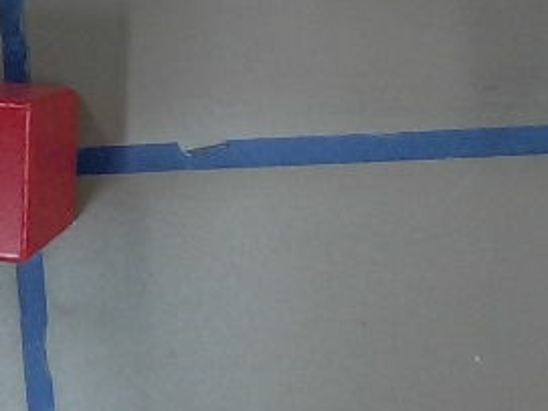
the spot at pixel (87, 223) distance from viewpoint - 33.1 centimeters
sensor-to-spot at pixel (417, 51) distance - 31.0 centimeters
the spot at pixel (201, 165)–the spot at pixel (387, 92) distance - 6.8 centimeters
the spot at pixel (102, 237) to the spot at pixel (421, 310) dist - 11.4 centimeters
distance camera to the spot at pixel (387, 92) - 31.4 centimeters
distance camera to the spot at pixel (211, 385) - 34.0 centimeters
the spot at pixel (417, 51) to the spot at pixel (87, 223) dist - 12.8 centimeters
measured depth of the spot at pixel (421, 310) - 32.9 centimeters
